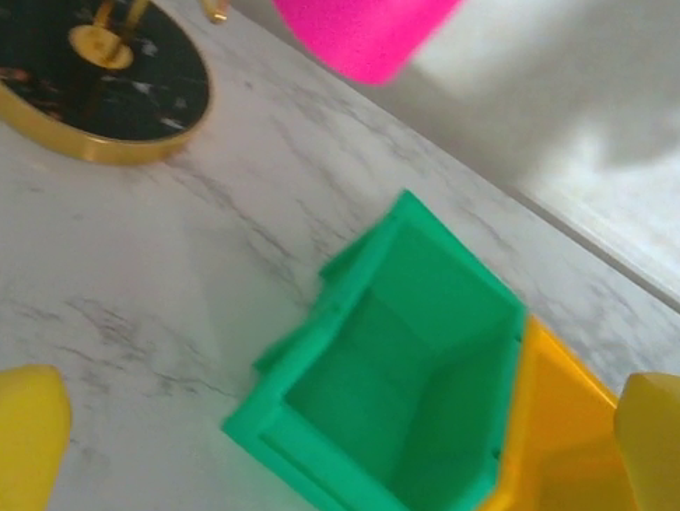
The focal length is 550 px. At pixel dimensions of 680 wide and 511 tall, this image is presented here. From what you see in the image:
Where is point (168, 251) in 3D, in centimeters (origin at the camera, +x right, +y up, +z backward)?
(-10.0, 0.3, -32.0)

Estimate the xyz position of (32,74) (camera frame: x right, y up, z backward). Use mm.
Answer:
(-171, 100, -296)

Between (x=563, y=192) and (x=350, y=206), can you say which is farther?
(x=563, y=192)

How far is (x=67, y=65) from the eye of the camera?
0.31 m

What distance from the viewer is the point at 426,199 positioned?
20.43 inches

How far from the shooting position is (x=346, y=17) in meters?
0.24

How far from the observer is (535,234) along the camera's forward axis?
624 millimetres

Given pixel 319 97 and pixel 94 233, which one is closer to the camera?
pixel 94 233

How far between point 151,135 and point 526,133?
1.392 ft

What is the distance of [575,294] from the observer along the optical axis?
612 millimetres

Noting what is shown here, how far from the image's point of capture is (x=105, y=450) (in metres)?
0.25

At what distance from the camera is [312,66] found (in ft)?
1.70

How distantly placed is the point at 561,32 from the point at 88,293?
0.47 m

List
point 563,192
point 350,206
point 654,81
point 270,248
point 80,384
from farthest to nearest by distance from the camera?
point 563,192
point 654,81
point 350,206
point 270,248
point 80,384

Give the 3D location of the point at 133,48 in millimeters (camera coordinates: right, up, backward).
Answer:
(-137, 137, -353)

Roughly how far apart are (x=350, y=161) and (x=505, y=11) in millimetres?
203

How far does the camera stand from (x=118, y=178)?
322 millimetres

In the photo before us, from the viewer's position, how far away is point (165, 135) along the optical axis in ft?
1.09

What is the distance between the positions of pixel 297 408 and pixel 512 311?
15.6 cm

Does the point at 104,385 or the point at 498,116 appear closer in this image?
the point at 104,385

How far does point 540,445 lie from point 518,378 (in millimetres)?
127

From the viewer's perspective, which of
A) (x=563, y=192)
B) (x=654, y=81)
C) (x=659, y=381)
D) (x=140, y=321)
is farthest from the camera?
(x=563, y=192)

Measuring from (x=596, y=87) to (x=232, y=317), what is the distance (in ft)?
1.46
